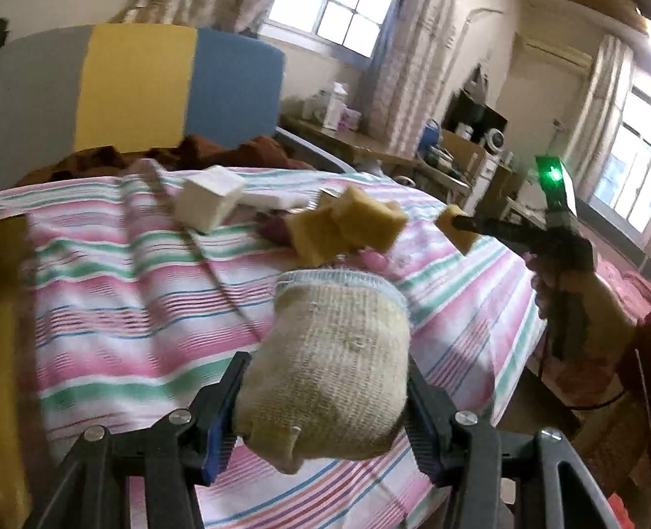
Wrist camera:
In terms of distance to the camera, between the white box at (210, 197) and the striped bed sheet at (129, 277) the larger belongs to the white box.
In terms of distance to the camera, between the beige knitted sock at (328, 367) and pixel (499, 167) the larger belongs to pixel (499, 167).
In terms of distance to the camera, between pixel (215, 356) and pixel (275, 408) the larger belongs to pixel (215, 356).
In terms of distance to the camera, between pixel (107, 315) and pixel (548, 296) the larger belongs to pixel (548, 296).
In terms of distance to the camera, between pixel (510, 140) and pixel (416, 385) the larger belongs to pixel (510, 140).
